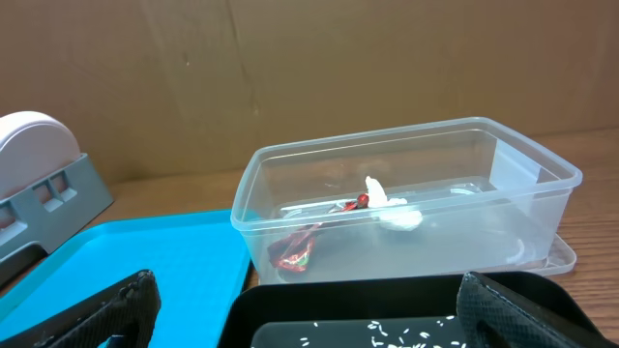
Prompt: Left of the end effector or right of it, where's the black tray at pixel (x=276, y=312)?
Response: Left.

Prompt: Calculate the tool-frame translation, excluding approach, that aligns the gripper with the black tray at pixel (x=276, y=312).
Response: 3.0 cm left, then 17.2 cm down.

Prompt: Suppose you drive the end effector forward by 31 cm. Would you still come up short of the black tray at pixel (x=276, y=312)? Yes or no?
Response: No.

